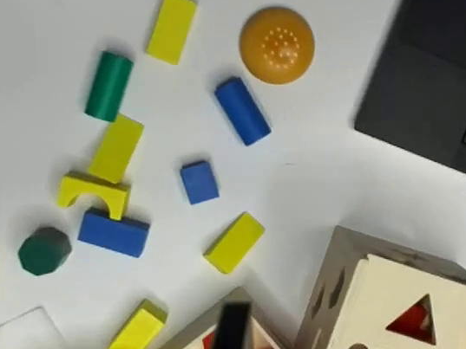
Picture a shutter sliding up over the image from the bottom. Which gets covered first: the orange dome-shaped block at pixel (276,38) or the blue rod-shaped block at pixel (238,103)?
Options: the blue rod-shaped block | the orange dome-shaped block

the blue rod-shaped block

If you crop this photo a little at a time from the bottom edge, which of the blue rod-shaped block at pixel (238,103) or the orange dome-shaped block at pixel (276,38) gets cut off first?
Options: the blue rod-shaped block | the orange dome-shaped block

the blue rod-shaped block

